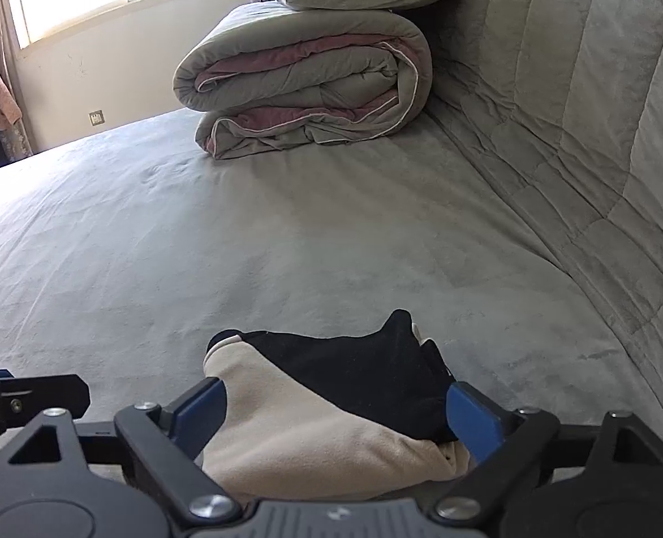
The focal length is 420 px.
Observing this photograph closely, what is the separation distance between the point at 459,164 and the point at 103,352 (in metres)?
0.580

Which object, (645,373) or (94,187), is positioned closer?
(645,373)

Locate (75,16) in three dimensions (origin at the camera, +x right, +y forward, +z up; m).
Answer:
(-1.488, 1.785, 1.487)

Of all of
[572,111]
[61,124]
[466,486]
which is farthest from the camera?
[61,124]

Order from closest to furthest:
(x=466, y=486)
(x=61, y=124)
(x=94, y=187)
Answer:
(x=466, y=486), (x=94, y=187), (x=61, y=124)

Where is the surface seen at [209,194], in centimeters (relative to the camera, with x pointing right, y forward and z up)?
(-21.1, 70.4, 13.0)

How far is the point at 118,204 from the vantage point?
2.436 feet

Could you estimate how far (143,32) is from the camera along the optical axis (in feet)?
6.164

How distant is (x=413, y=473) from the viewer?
0.237 metres

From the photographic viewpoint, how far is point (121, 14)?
5.879ft

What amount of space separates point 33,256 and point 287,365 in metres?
0.614

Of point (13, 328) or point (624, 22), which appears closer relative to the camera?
point (624, 22)

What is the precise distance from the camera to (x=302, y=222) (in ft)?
1.910

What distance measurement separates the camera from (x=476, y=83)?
692 millimetres

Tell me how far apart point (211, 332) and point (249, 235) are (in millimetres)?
181

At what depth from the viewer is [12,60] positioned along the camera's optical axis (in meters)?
1.731

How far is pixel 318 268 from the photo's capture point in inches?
19.60

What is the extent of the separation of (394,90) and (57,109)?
2.246m

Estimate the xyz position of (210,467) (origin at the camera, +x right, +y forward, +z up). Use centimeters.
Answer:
(-8.7, 26.6, -14.0)

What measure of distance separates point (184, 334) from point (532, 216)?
1.438ft

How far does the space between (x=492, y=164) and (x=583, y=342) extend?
0.348 meters

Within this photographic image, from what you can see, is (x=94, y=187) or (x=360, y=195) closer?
(x=360, y=195)

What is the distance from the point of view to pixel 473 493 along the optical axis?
0.196 feet
